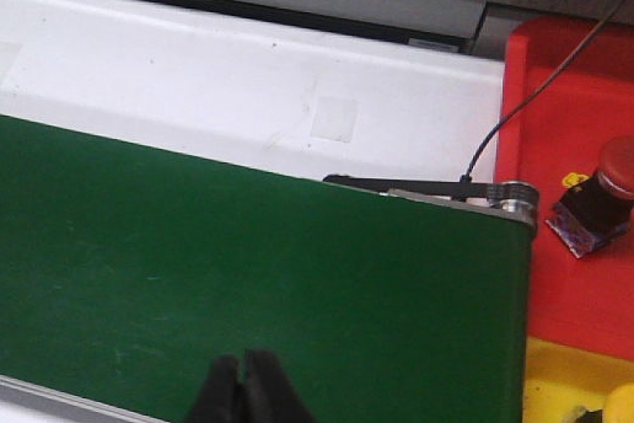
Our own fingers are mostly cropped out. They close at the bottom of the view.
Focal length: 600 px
Of the red button @ (618, 153) and the yellow button @ (621, 401), the one with less distance to the fingertips is the yellow button.
Measured from the camera, the red tray @ (583, 299) is 37.1 centimetres away.
Relative to the gripper, the red tray @ (583, 299) is on the right.
